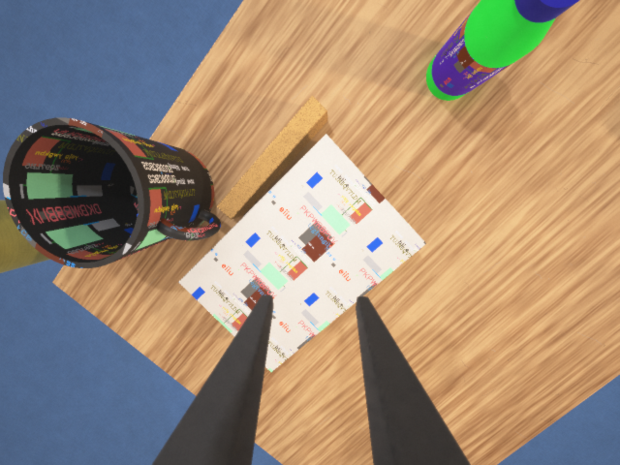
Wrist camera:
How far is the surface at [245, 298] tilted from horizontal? about 0°
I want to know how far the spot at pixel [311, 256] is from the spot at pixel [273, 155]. about 95 mm
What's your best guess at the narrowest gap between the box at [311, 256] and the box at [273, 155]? about 8 mm
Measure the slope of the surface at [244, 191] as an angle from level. about 0°
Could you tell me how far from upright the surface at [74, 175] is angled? about 2°
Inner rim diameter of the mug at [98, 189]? about 91 mm
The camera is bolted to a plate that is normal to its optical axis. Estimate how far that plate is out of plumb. about 79°
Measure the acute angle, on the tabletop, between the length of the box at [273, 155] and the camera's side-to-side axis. about 47°
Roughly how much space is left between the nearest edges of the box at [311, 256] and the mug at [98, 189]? about 7 mm
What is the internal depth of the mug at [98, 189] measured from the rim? about 109 mm
